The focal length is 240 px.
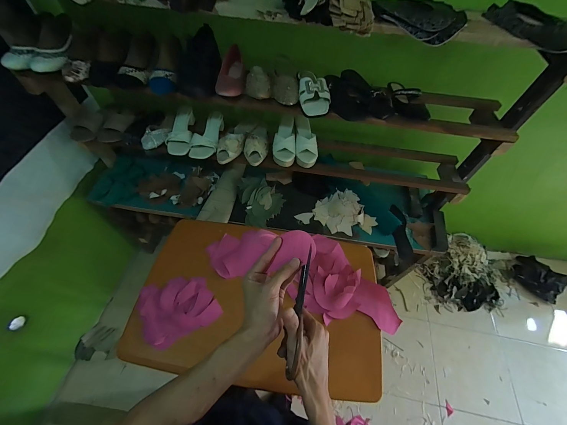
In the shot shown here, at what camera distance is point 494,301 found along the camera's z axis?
1.426 metres

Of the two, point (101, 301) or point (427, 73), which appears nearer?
point (427, 73)

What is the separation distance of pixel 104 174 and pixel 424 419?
1.847m

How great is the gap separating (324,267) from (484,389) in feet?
3.765

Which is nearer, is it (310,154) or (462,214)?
(310,154)

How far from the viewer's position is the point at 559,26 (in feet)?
1.804

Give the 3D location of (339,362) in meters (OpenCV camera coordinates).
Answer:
(0.157, 0.422, 0.685)

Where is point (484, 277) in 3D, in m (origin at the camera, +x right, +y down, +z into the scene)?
(1.239, 0.403, 1.497)

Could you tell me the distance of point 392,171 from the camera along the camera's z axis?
4.080ft

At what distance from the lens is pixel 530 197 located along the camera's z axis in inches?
54.06

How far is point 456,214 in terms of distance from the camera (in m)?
1.624

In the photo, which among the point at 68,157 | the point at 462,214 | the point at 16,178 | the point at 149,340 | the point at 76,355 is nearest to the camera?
the point at 149,340

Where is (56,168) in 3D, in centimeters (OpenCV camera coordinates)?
(-85.6, -16.5, 91.5)

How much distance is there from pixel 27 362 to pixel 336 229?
4.515 feet

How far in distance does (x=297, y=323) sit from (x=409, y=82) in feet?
3.265

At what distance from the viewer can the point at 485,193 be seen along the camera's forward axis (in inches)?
58.11

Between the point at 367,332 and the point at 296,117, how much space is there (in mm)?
762

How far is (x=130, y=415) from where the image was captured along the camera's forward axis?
320 millimetres

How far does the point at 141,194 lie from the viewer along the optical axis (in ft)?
3.334

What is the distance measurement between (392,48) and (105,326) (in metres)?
1.899

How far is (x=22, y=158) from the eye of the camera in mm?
817

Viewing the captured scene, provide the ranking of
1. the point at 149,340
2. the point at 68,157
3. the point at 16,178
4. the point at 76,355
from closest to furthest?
the point at 149,340 → the point at 16,178 → the point at 68,157 → the point at 76,355

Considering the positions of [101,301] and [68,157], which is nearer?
[68,157]
